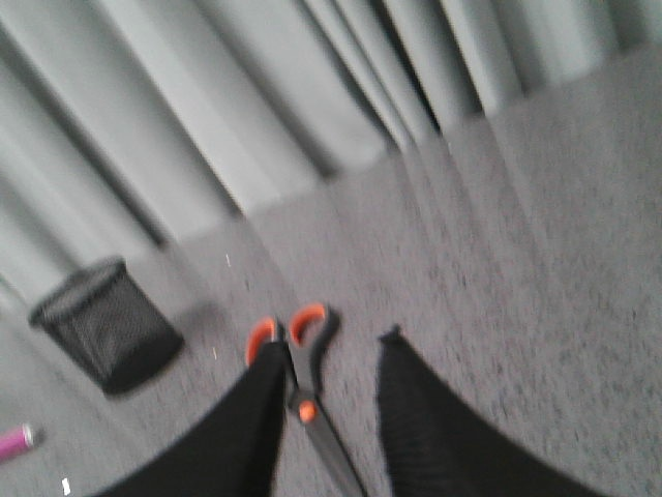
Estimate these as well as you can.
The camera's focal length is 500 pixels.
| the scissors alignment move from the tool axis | Left 1.9cm, down 13.8cm |
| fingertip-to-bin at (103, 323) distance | 36.7cm |
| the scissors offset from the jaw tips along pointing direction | 17.7cm |
